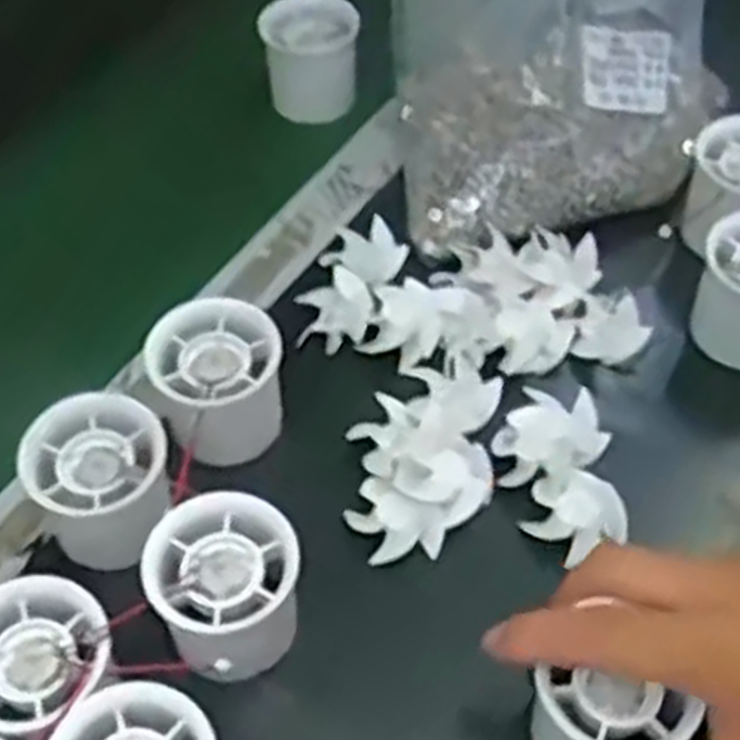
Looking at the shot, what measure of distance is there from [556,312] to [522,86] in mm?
124

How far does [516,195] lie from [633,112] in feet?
0.252

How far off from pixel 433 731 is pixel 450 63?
35.9cm

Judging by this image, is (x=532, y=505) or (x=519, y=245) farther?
(x=519, y=245)

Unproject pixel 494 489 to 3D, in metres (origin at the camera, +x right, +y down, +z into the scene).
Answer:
(0.053, 0.052, 0.473)

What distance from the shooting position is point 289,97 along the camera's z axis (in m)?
0.646

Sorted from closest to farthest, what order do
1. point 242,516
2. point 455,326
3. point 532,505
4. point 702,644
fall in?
1. point 702,644
2. point 242,516
3. point 532,505
4. point 455,326

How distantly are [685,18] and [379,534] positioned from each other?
0.308 meters

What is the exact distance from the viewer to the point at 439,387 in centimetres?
50.4

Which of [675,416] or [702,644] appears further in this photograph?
[675,416]

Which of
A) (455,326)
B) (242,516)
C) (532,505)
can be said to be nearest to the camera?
(242,516)

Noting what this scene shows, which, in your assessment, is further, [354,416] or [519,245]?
[519,245]

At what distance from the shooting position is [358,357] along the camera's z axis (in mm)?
516

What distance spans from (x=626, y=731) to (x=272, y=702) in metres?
0.134

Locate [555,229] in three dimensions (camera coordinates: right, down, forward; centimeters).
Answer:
(9.4, -7.2, 56.1)

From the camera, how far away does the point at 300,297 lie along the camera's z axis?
21.02 inches

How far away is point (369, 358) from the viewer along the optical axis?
0.516 m

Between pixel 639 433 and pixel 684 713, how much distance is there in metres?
0.159

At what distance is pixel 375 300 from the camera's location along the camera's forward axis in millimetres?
520

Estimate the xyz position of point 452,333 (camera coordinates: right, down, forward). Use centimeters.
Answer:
(3.8, -1.7, 51.0)

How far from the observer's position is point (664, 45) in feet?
1.839

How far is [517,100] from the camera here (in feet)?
1.851

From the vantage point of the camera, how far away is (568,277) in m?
0.533
